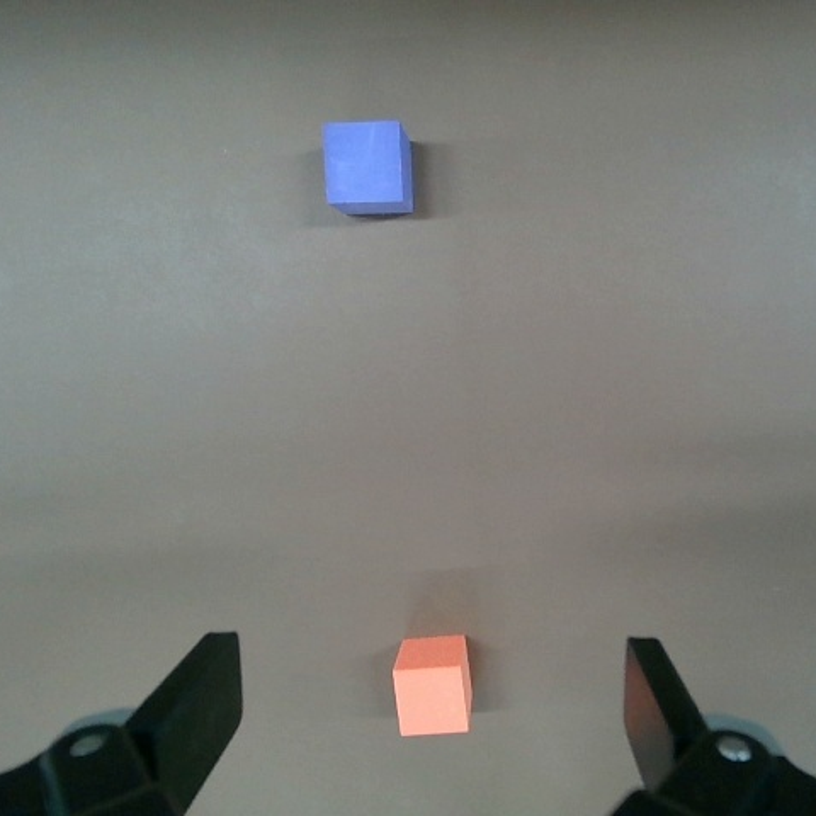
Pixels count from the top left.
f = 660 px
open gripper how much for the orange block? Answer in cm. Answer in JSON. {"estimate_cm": 6.9}
